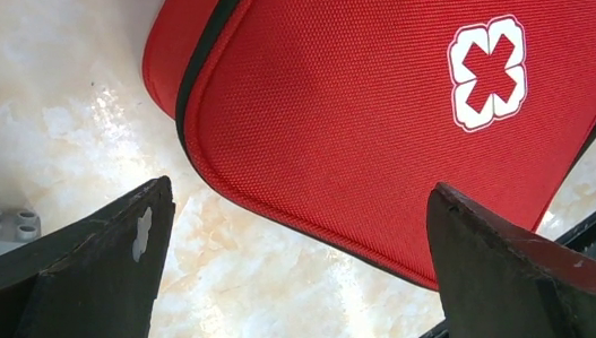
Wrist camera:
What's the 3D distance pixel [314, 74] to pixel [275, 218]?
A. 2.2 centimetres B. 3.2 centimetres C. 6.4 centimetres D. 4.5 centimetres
C. 6.4 centimetres

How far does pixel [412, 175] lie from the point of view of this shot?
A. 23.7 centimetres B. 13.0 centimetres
A. 23.7 centimetres

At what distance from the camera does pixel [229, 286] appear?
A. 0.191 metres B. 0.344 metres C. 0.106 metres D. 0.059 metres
B. 0.344 metres

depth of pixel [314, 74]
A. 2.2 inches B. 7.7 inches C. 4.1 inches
B. 7.7 inches

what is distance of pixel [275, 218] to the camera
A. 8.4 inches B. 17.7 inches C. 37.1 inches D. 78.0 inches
A. 8.4 inches

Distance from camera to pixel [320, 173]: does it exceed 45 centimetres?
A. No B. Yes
A. No

